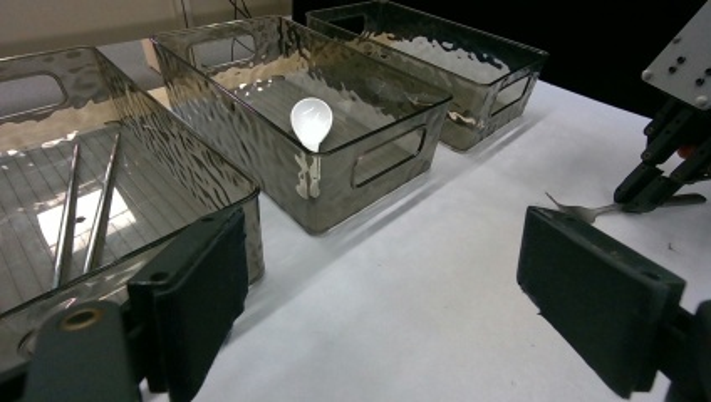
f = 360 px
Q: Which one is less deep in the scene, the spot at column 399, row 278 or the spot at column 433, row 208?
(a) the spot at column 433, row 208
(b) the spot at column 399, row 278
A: b
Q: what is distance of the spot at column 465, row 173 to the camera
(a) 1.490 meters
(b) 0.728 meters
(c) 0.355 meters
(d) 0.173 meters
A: c
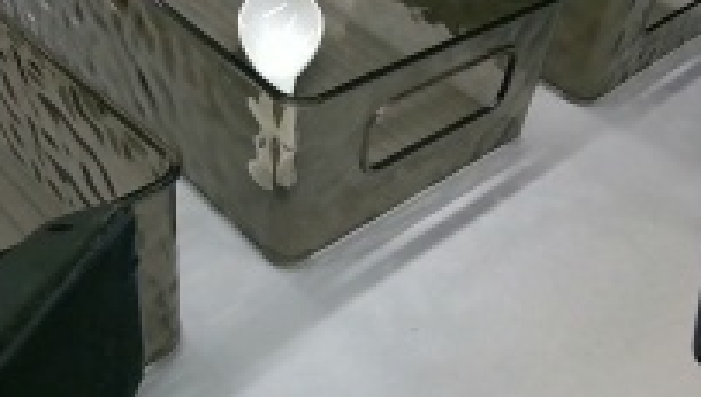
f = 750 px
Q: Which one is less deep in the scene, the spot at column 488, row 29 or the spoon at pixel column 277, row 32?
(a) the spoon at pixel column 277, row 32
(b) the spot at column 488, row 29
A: b
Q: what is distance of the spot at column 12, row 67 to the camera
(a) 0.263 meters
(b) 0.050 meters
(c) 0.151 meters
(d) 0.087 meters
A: a
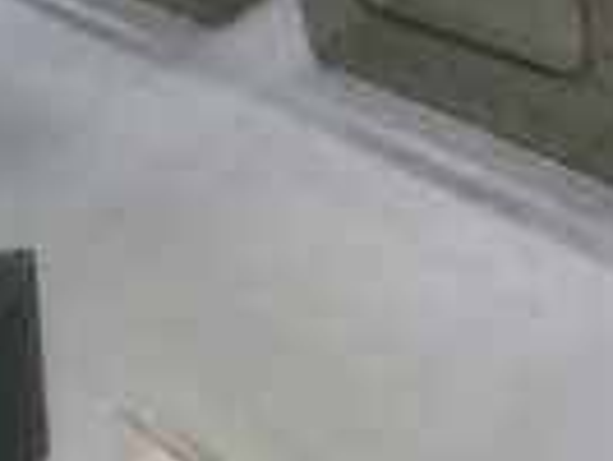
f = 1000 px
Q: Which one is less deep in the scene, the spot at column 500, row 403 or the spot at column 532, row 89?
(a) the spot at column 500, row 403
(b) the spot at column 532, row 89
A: a
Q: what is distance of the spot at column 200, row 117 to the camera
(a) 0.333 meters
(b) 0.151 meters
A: a
